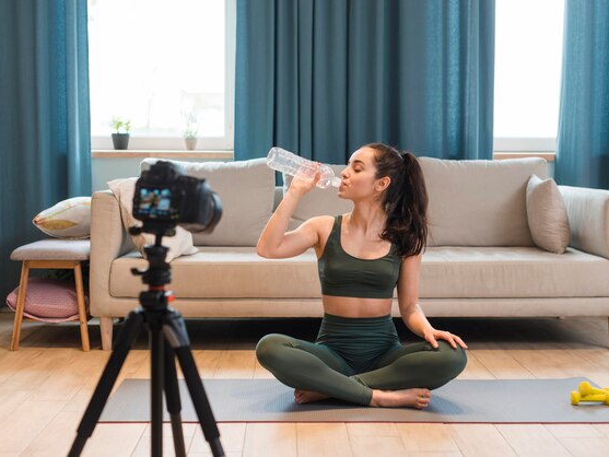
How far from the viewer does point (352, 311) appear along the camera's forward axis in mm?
2805

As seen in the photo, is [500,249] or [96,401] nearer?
[96,401]

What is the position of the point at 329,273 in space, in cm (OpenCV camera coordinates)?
(8, 14, 281)

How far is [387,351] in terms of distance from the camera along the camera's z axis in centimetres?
284

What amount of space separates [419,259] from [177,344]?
143 centimetres

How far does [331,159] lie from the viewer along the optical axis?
4590mm

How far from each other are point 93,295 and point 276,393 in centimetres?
106

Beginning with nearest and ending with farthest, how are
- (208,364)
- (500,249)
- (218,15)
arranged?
1. (208,364)
2. (500,249)
3. (218,15)

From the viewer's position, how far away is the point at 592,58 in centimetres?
457

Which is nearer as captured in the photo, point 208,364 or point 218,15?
point 208,364

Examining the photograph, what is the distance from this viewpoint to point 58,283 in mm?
3852

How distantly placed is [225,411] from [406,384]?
0.56 meters

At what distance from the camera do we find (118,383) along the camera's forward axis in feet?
10.1

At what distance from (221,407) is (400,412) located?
1.85ft

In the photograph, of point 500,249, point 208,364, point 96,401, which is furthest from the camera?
point 500,249

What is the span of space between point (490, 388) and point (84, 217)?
6.47ft

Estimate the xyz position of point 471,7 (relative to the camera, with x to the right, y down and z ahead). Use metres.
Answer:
(0.86, -1.14, 4.53)

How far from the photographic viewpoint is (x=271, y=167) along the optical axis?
397 centimetres

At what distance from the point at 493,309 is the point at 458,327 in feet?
1.82

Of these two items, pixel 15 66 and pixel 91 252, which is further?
pixel 15 66

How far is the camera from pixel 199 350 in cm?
367

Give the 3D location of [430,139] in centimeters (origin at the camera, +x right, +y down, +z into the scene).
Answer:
(65, -46, 458)

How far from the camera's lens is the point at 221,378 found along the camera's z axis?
3.17 meters
